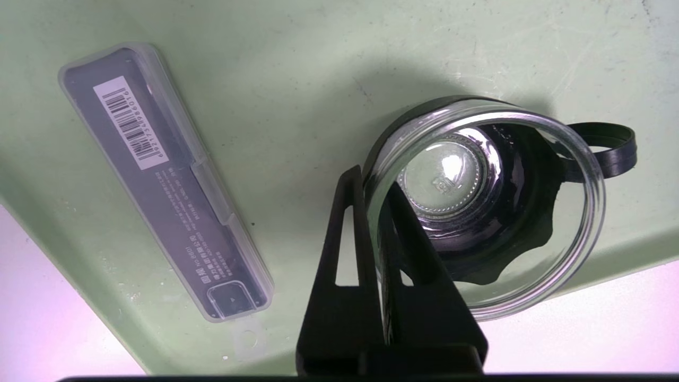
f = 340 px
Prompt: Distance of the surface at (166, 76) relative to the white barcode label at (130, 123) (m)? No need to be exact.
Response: ~0.02m

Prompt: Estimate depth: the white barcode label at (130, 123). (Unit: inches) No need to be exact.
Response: ~5in

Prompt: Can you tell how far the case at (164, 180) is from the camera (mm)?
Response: ~138mm

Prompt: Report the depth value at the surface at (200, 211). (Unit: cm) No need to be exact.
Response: ~14cm

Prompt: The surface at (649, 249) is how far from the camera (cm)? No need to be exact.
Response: ~17cm

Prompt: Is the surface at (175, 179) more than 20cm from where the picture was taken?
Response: nope

